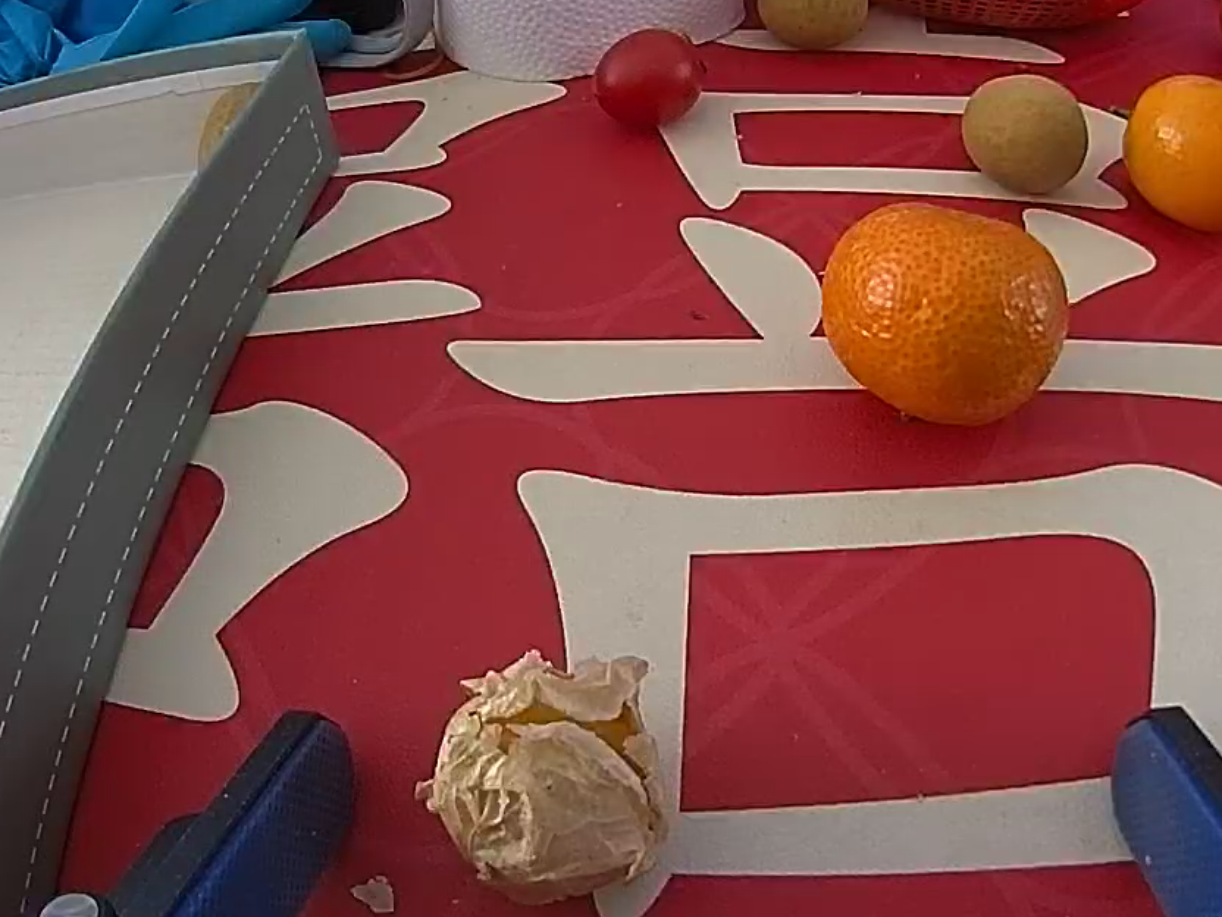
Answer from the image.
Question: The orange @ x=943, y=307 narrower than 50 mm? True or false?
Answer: true

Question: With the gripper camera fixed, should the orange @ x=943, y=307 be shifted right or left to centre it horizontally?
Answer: left

